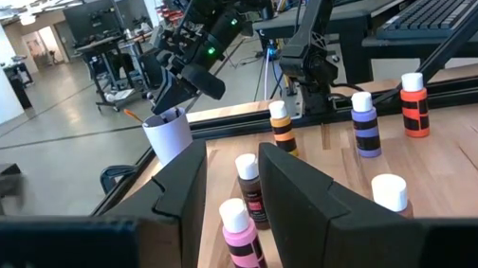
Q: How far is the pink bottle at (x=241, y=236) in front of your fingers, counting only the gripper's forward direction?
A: Roughly 14.0 centimeters ahead of the tips.
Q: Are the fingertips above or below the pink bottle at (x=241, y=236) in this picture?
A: In the picture, the fingertips are above the pink bottle at (x=241, y=236).
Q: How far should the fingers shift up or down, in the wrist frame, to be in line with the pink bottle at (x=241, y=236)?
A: That's 17.3 centimeters down, gripper frame.
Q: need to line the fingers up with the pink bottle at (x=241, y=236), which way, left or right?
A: Right, as far as I can tell.
